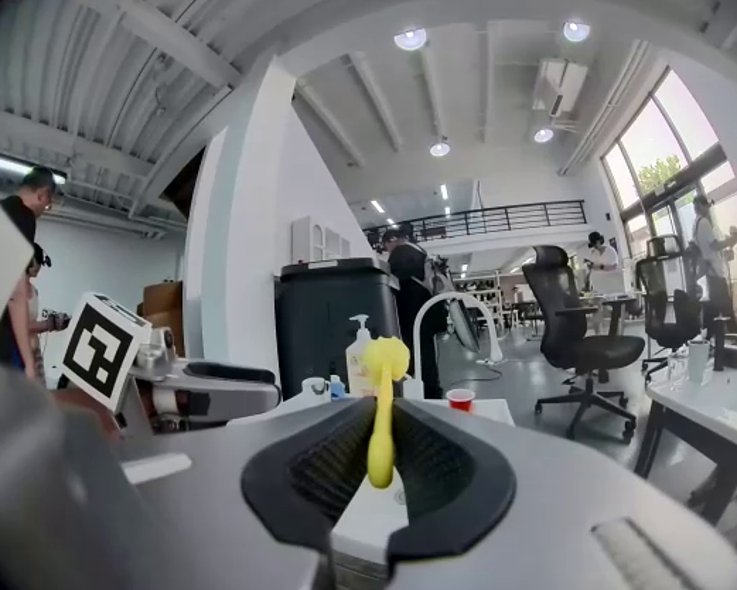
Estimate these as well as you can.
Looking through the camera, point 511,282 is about 5.0 m away.
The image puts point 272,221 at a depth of 0.9 m.
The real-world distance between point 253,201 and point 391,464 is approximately 1.0 m.
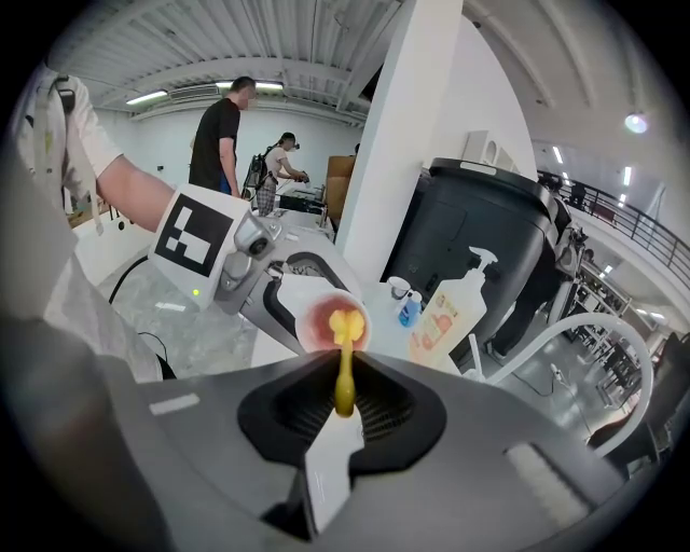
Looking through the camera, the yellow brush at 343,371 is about 0.1 m away.
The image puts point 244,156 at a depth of 2.7 m.
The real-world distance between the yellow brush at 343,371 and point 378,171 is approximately 0.7 m.
